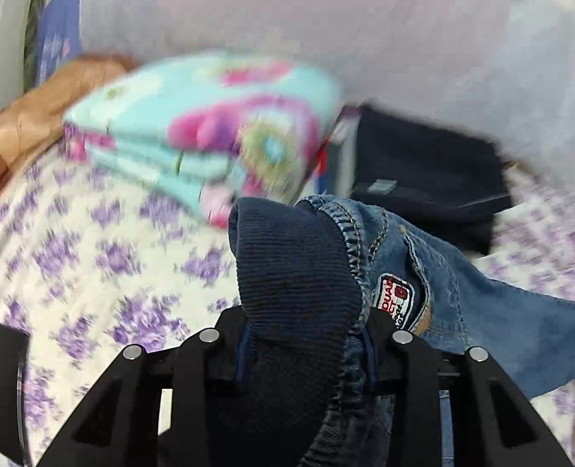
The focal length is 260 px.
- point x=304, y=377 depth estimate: 2.8 inches
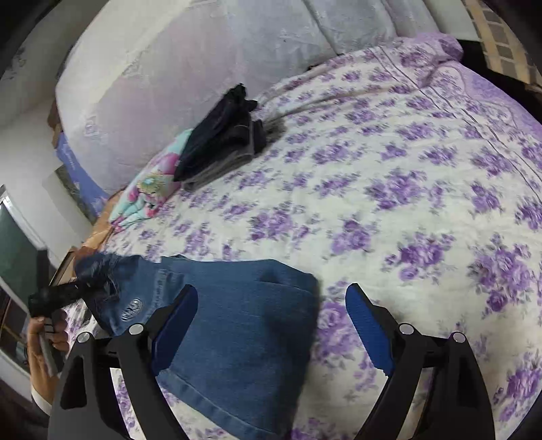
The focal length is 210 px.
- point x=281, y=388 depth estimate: 4.4 inches
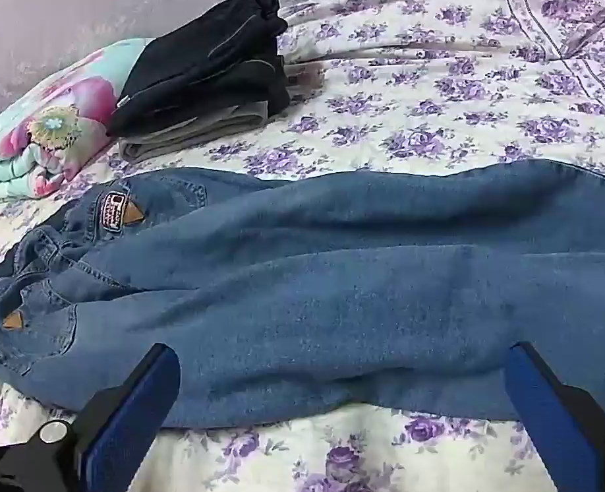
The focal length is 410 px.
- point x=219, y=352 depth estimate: 8.5 inches
